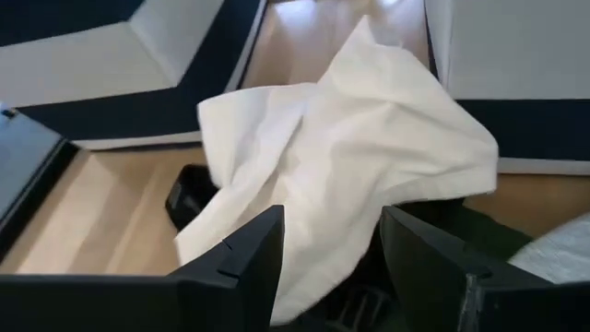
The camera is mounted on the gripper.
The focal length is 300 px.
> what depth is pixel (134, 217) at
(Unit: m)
0.32 m.
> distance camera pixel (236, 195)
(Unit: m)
0.19 m.
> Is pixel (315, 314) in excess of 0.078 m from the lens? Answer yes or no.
Yes.
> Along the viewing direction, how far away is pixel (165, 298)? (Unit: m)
0.03 m.
